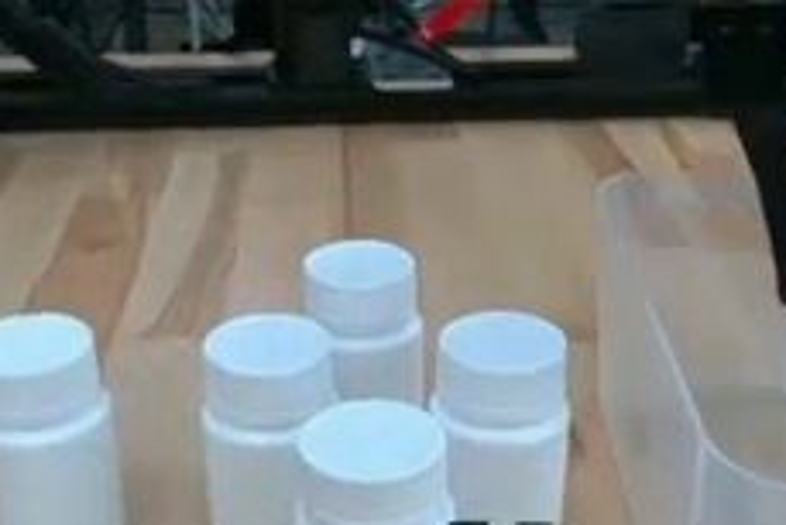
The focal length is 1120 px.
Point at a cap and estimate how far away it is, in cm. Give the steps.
Pixel: (506, 348)
Endpoints: (441, 367), (564, 367)
Size in pixels = 564 - 441 = 123 px
Actual size ~ 3.3 cm
Distance from the camera = focal length * actual size / size in pixels = 1120 * 3.3 / 123 = 30.0 cm
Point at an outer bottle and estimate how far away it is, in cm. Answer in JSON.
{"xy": [39, 403], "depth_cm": 30.0}
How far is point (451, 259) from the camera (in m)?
0.54
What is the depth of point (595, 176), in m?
0.64
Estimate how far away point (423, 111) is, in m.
0.73
